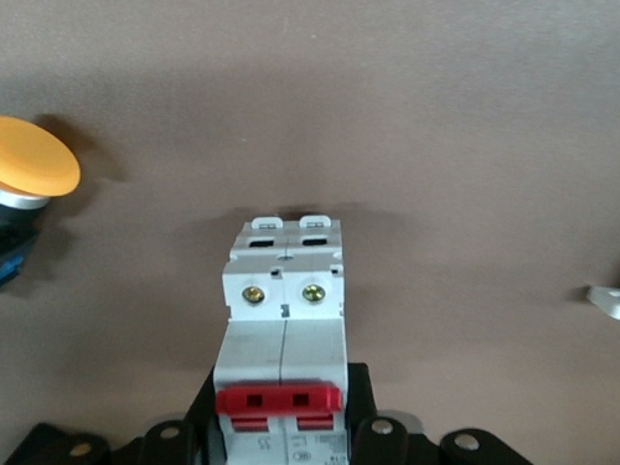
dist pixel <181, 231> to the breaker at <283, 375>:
9.3 cm
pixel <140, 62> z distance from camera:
17.8 cm
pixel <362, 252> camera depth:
20.0 cm
